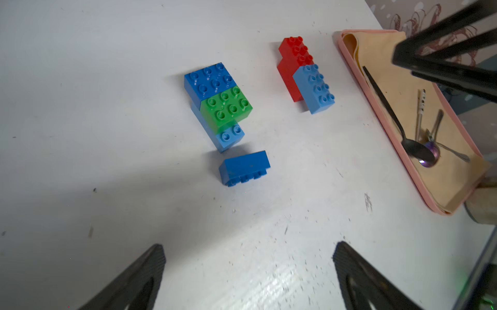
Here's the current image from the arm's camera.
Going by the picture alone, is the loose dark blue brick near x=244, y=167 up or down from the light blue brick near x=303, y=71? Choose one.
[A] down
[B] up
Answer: [A] down
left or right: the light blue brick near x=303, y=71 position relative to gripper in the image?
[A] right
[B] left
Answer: [A] right
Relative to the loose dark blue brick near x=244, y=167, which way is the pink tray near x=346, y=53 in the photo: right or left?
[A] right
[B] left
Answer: [A] right
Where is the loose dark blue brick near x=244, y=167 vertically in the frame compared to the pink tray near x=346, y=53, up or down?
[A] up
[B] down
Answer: [B] down
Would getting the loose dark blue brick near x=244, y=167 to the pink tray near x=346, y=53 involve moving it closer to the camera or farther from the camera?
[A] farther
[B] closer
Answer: [A] farther
